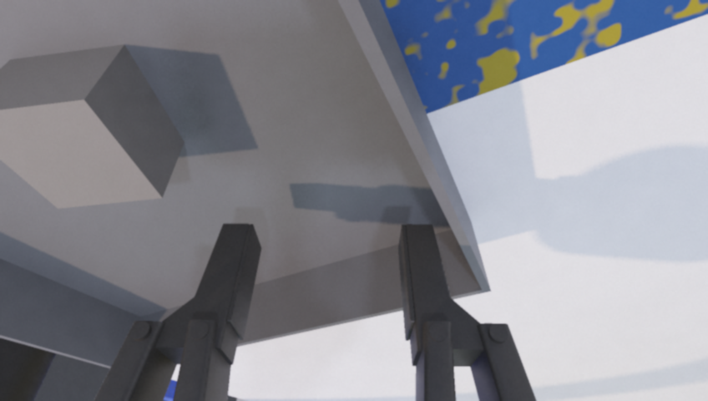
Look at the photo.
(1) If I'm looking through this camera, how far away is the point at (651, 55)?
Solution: The depth of the point at (651, 55) is 4.1 inches.
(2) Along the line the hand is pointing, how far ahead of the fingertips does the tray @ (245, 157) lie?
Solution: Moving straight along its axis, the tool tip reaches the level of the tray @ (245, 157) after 0.8 inches.
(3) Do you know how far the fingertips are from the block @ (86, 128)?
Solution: Measured from the fingertips, the block @ (86, 128) is 2.8 inches away.
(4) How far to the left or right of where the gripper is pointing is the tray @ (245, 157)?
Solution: Measured left/right from the fingertips, the tray @ (245, 157) sits 1.1 inches to the left.
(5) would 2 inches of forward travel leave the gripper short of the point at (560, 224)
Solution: Nope.
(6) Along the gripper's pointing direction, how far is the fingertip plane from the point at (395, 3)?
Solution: Only counting the approach direction, the point at (395, 3) is forward of the fingertip plane by 1.0 inches.
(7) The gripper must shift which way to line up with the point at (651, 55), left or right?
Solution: For alignment with the point at (651, 55), the direction of travel is right.
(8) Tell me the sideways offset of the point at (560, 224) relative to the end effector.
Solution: The left/right gap between the gripper fingers and the point at (560, 224) measures 3.9 inches to the right.
